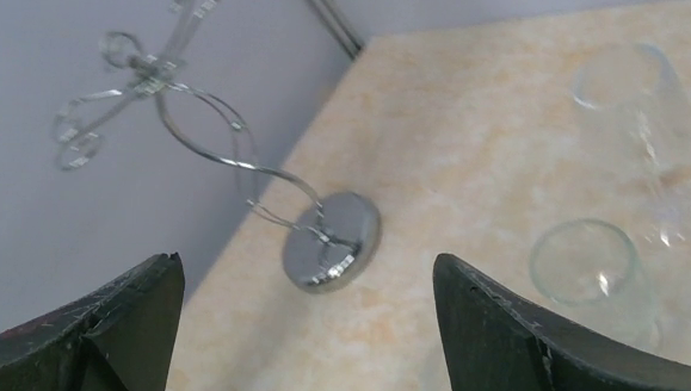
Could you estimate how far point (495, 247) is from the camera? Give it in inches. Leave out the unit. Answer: 21.3
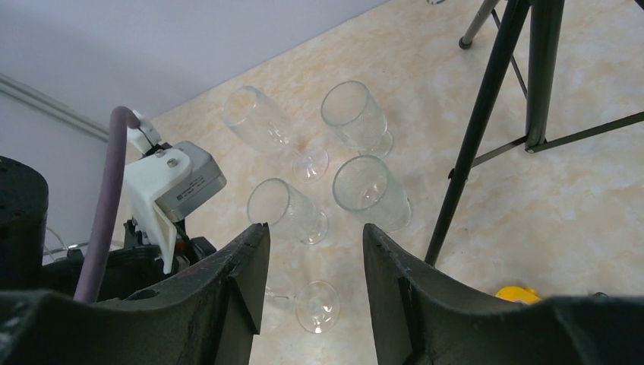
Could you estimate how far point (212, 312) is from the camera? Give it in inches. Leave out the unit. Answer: 2.8
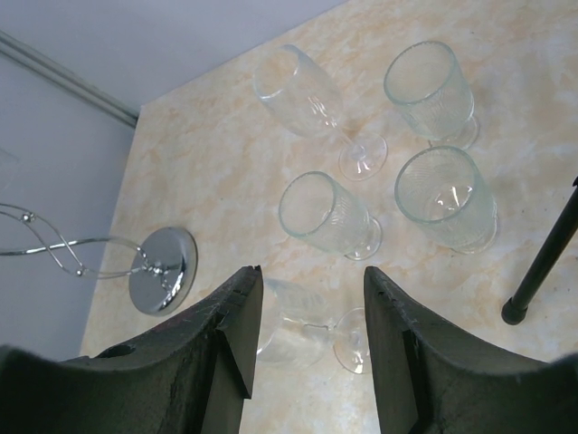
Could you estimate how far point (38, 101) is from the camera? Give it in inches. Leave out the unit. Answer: 32.3
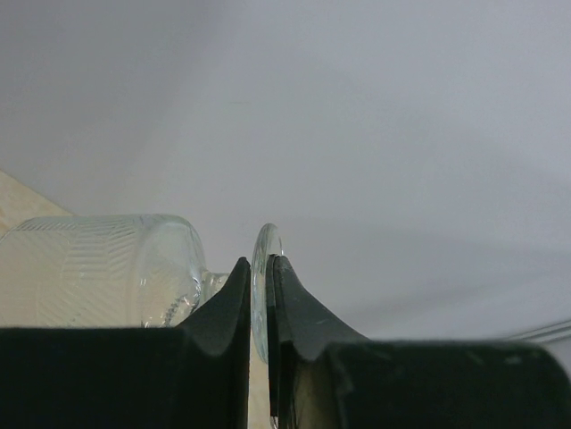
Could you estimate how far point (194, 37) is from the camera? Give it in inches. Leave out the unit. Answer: 16.1
